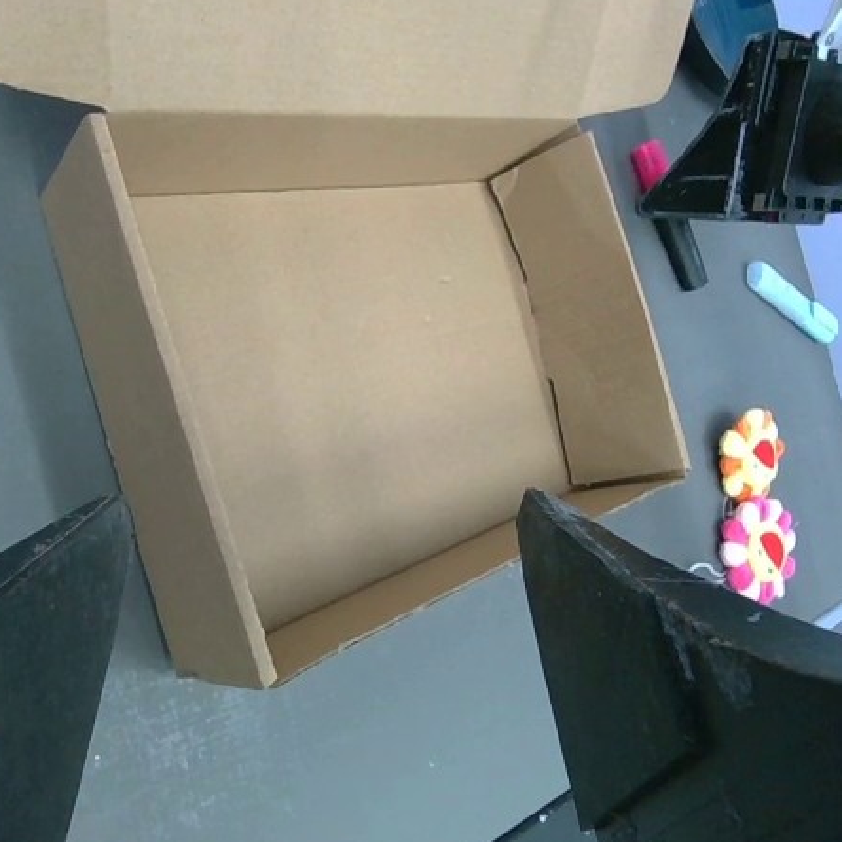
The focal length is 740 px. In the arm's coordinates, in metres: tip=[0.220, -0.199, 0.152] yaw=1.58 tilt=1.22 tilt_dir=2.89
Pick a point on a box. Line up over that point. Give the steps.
Box: at (359, 311)
Going straight down, the gripper lands at: (100, 558)
Offset right in the picture ≈ 0.110 m
Offset up in the picture ≈ 0.117 m
Picture right, in the arm's axes = (cos(yaw), sin(yaw)) = (cos(1.58), sin(1.58)) = (-0.009, 1.000)
Picture up, in the arm's axes = (-sin(yaw), cos(yaw)) = (-1.000, -0.009)
Move = offset right · picture right + offset up · picture up = 0.110 · (-0.009, 1.000) + 0.117 · (-1.000, -0.009) = (-0.118, 0.109) m
Target = tip + move = (0.220, -0.199) + (-0.118, 0.109) = (0.102, -0.090) m
Length of the move = √((-0.118)² + 0.109²) = 0.161 m
Lined up to begin with (within 0.02 m)? 0.161 ≥ 0.02, so no
